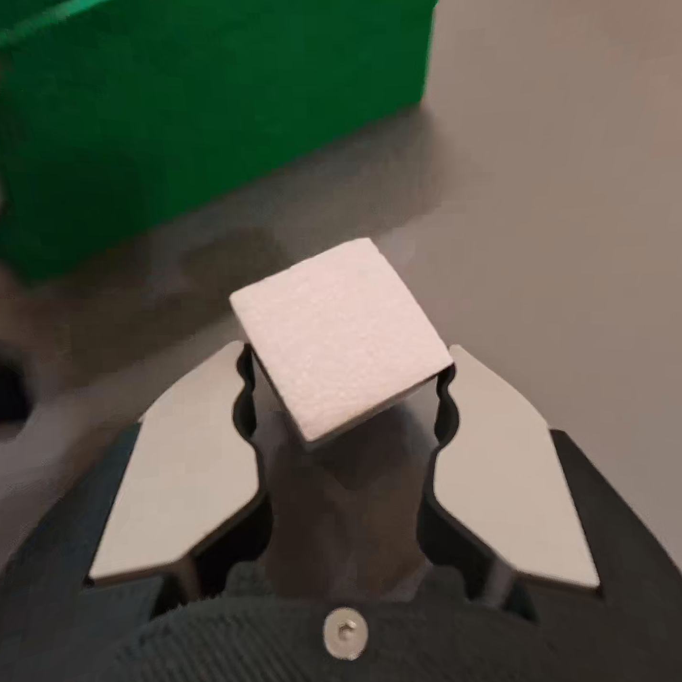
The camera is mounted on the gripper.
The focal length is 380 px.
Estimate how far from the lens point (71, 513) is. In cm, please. ~6.8 centimeters
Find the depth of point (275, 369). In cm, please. ~10.7 centimeters
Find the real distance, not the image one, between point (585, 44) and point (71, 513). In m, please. ~0.350 meters
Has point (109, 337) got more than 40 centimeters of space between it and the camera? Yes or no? No
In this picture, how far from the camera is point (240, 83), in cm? ~19.2 centimeters
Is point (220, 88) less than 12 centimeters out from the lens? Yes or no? No
